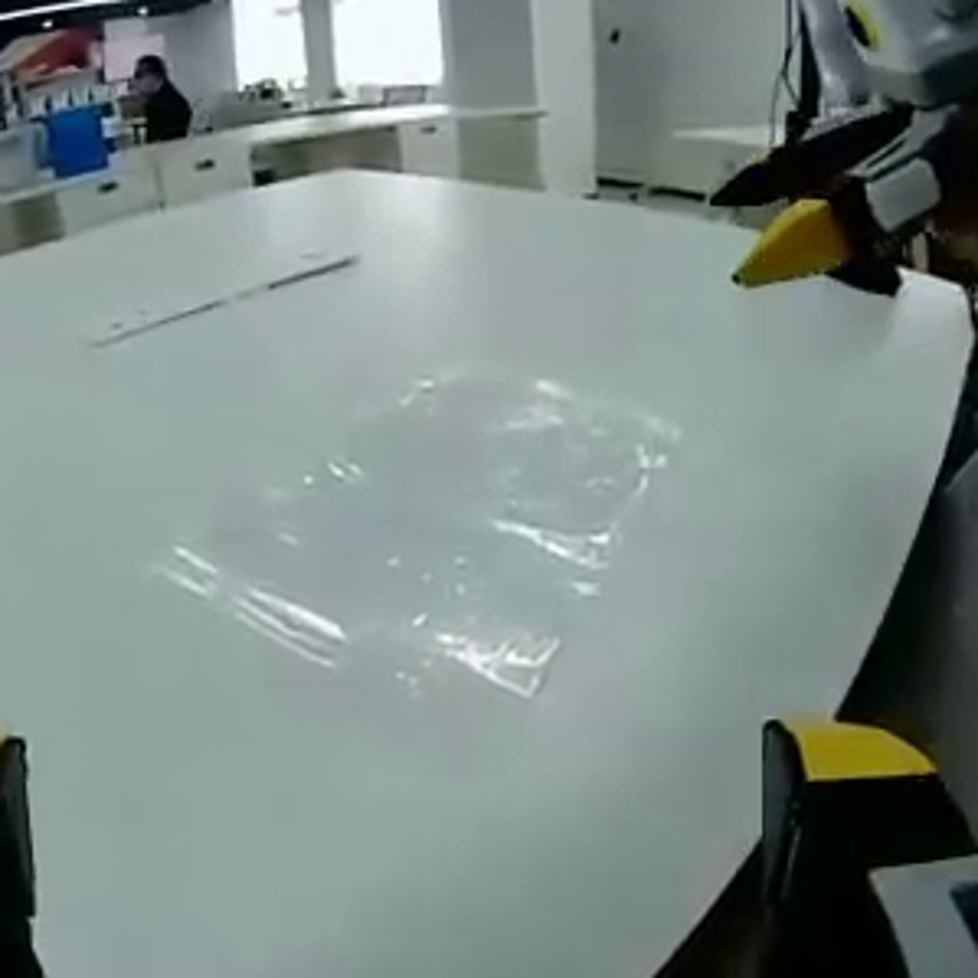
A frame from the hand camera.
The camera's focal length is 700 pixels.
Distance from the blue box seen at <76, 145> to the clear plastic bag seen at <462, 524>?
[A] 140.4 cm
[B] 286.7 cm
B
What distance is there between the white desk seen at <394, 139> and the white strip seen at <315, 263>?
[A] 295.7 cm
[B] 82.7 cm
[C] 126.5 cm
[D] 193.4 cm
A
